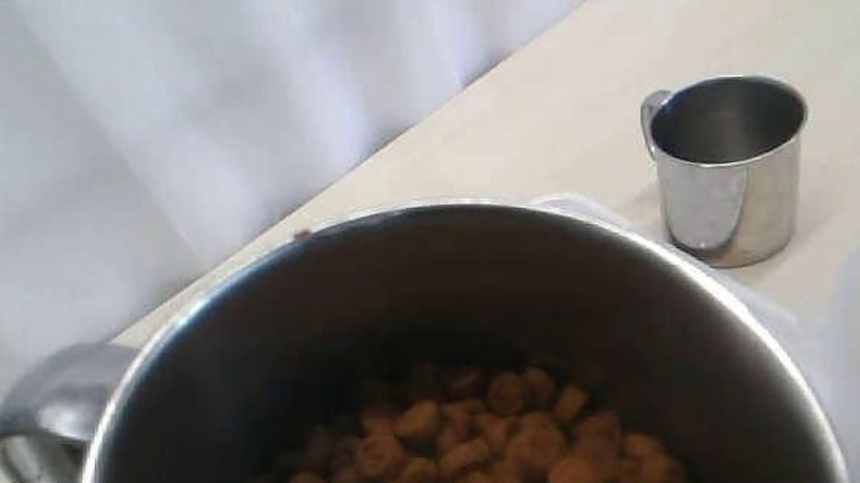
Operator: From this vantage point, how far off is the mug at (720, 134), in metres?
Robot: approx. 0.421 metres
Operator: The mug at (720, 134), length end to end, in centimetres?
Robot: approx. 10.4 centimetres
